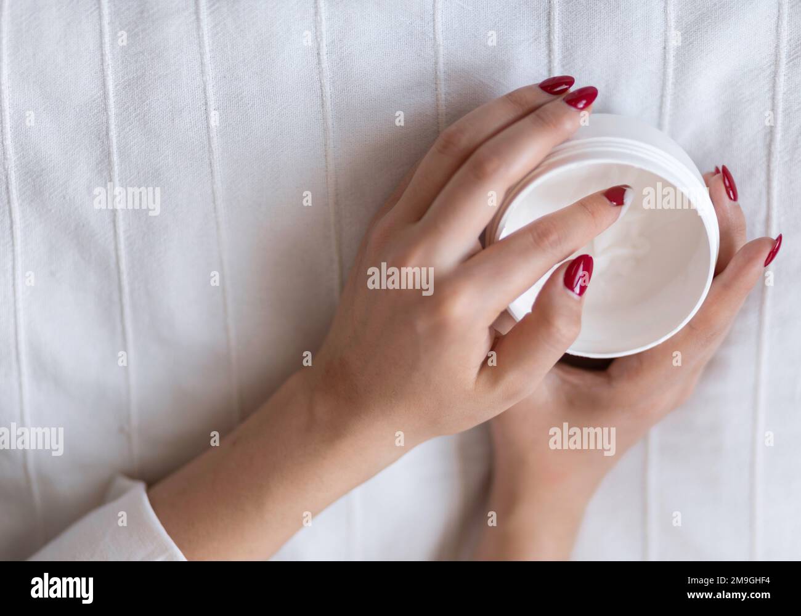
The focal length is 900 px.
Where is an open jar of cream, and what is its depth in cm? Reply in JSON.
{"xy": [639, 239], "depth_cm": 35.6}
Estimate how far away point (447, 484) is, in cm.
40.7
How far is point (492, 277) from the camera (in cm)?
31.2
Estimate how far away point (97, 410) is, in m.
0.396
